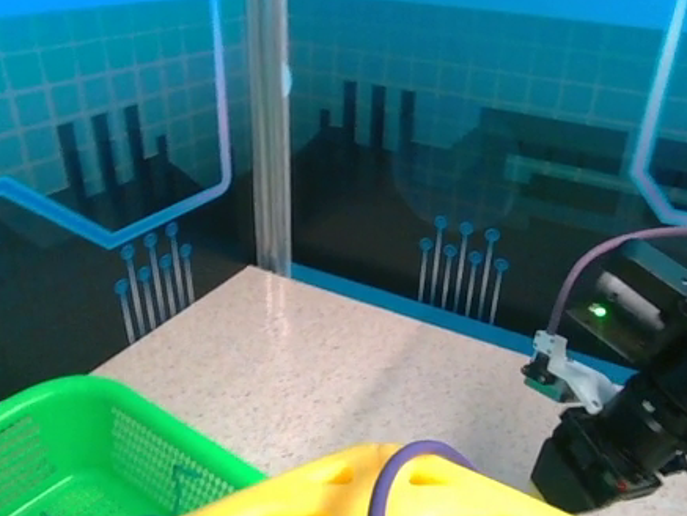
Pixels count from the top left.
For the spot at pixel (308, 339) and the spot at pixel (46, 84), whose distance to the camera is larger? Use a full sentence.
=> Out of the spot at pixel (308, 339) and the spot at pixel (46, 84), the one further from the camera is the spot at pixel (308, 339).
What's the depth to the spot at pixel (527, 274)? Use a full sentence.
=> The picture puts the spot at pixel (527, 274) at a depth of 79.5 cm.
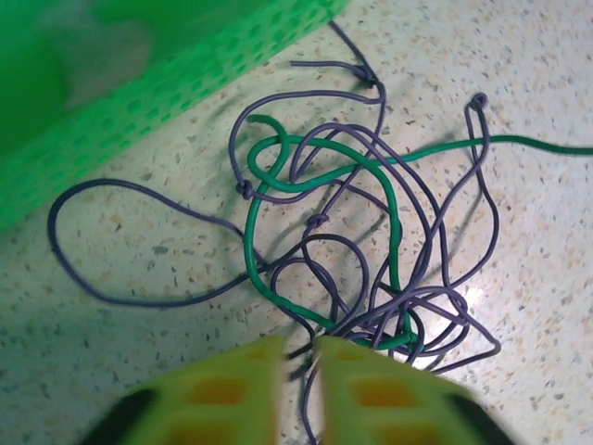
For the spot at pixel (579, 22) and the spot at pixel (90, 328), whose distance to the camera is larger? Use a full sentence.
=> Out of the spot at pixel (579, 22) and the spot at pixel (90, 328), the one further from the camera is the spot at pixel (579, 22).
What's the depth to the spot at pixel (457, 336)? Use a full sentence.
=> The picture puts the spot at pixel (457, 336) at a depth of 13.4 cm.
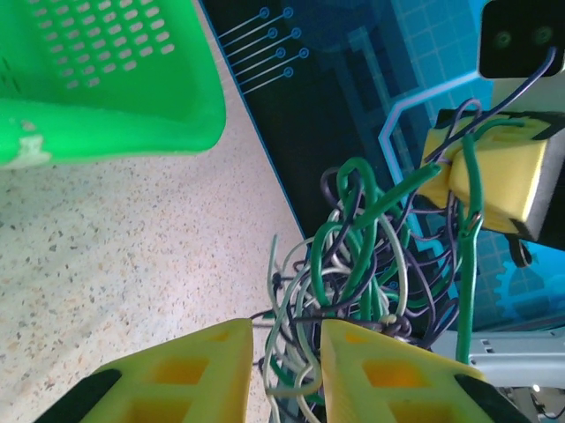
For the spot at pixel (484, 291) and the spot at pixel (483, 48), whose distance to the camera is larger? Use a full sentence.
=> Out of the spot at pixel (484, 291) and the spot at pixel (483, 48), the one further from the camera is the spot at pixel (484, 291).
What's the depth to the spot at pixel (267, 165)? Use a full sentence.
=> The picture puts the spot at pixel (267, 165) at a depth of 60.6 cm.
